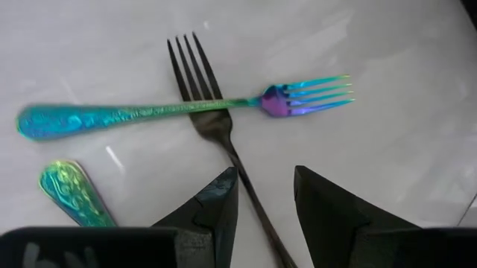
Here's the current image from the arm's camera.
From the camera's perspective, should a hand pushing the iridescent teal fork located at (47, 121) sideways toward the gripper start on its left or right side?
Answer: Left.
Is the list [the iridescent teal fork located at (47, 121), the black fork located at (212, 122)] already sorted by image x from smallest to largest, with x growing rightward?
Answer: Yes.
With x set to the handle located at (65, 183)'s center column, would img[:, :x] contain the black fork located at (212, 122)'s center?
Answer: No.
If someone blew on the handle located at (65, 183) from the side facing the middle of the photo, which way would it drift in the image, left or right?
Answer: Left.
